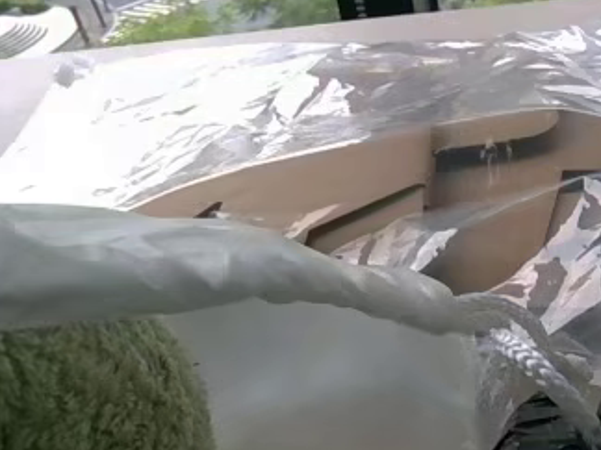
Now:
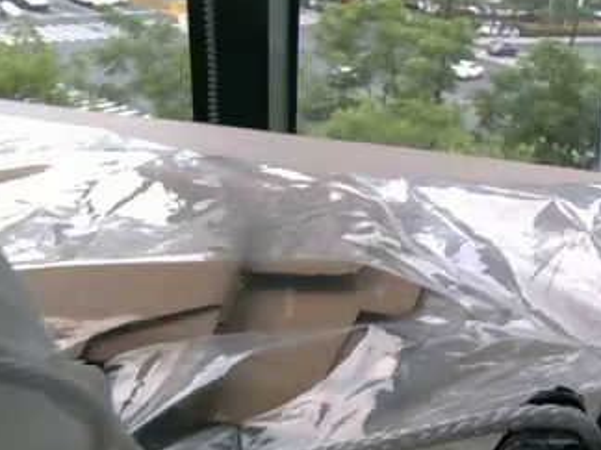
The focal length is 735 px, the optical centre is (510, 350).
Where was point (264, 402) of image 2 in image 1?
[492, 276]
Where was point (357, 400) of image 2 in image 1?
[589, 259]
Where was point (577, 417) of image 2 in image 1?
on the gripper
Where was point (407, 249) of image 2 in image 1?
out of view
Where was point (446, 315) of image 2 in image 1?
out of view
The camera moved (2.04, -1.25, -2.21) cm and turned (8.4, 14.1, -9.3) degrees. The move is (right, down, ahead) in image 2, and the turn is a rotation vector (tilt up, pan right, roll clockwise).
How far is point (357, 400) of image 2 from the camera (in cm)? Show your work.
In image 1: (589, 259)
Lens distortion: small
With the camera's turn undone = (589, 259) rotated by (-8.4, -14.1, 9.3) degrees = (413, 366)
Disparity in x = 413 - 357 = 56 px
Pixels from centre = 413 - 510 = -97 px
Depth = (focal length * move right - pixels from centre * move ahead) / disparity = (735 * 2.04 - (-97) * (-2.21)) / 56 = (1499.4 - 214.37) / 56 = 1285.03 / 56 = 22.9 cm
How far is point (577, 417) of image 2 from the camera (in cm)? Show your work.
In image 1: it moves with the camera, so can't triangulate
Depth by eye ~ 8.3 cm
